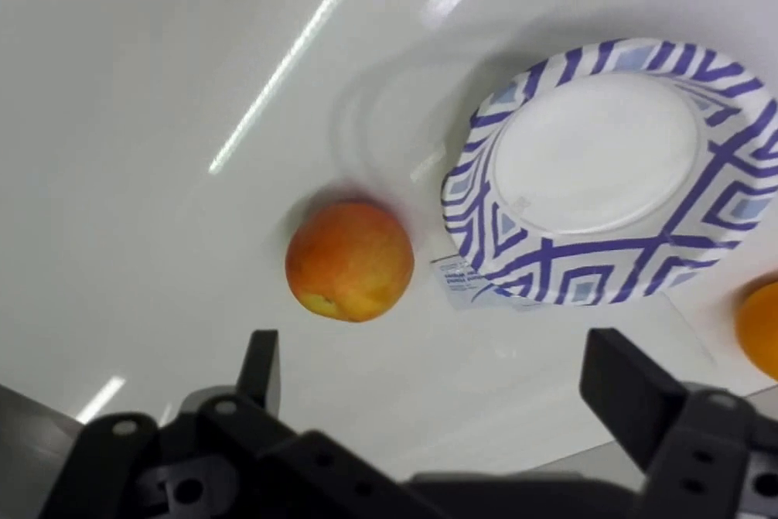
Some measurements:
Where in the image do you see a red-orange fruit, and how far from the camera (in millimetres)? Write n/a for anything that's not in the picture.
Answer: (351, 261), 336mm
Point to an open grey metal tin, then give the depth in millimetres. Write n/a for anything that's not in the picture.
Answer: n/a
